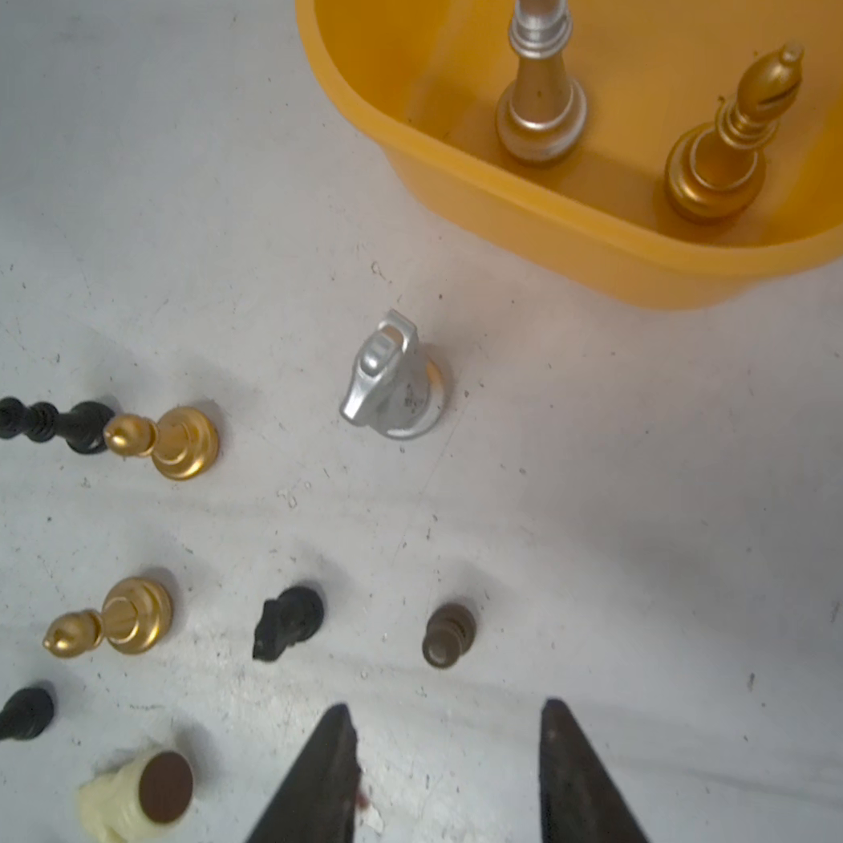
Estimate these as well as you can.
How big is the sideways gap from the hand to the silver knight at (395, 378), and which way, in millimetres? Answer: left by 14
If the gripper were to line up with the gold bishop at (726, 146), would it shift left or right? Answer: right
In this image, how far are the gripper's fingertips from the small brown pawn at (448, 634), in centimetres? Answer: 6.2
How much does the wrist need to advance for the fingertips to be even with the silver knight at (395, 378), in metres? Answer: 0.075
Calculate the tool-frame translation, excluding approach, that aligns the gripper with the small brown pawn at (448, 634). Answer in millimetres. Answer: right by 1, down by 32
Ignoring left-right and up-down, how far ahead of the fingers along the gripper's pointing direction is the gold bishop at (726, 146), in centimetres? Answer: 11.0
